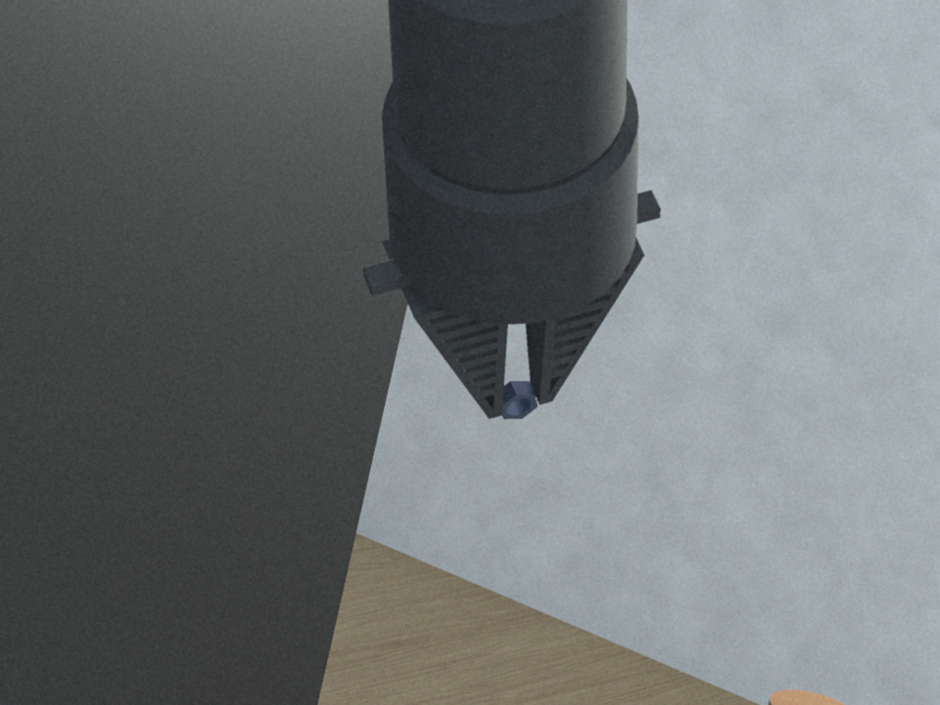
Question: How far apart are point column 450, row 359 and point column 106, row 475 in real space, point to point?
a: 0.5 metres
b: 0.2 metres
c: 0.3 metres
d: 0.7 metres
Answer: c

Question: Between point column 450, row 359 and point column 645, row 120, what's closest to the camera?
a: point column 450, row 359
b: point column 645, row 120
Answer: a

Question: What's the camera's distance to the nut located at column 518, row 399?
a: 1.3 metres
b: 2.6 metres
Answer: a

Question: At what distance from the camera does point column 548, row 378 appear?
a: 1.3 metres
b: 0.2 metres
c: 0.4 metres
d: 0.7 metres
Answer: a

Question: Give me the depth of point column 106, row 475.
a: 1.5 metres
b: 3.2 metres
Answer: a

